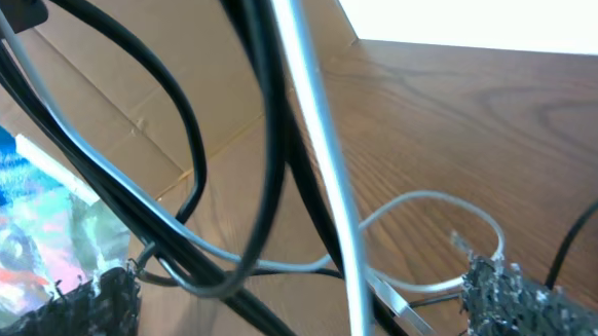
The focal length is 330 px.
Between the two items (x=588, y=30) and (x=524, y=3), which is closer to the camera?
(x=588, y=30)

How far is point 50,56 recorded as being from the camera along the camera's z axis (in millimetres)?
715

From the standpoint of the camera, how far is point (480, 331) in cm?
8.8

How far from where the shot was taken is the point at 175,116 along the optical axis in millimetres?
848

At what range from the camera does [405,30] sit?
2.315 ft

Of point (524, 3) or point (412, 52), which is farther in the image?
point (412, 52)

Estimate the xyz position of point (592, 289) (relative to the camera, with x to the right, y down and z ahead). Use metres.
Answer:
(0.216, 0.089, 0.248)

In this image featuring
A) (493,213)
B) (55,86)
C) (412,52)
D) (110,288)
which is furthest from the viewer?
(55,86)

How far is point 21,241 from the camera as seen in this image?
2.754ft

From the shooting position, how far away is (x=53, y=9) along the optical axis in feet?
2.257

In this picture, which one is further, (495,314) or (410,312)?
(410,312)

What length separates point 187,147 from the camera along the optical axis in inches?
34.99

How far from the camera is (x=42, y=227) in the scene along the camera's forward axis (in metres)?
0.845

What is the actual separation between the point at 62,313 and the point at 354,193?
1.391ft

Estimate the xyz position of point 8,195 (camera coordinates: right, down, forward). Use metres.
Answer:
(-0.714, 0.068, 0.791)

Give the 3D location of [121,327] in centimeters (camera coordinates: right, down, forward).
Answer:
(-4.7, 4.2, 8.6)

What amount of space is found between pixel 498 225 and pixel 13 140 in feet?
3.171

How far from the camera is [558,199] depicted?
0.309m

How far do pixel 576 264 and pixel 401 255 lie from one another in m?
0.145

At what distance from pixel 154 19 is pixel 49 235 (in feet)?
2.060

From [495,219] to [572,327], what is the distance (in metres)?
0.303

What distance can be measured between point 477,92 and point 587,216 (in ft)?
0.795

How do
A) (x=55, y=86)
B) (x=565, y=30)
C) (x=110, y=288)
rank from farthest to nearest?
(x=55, y=86) > (x=565, y=30) > (x=110, y=288)
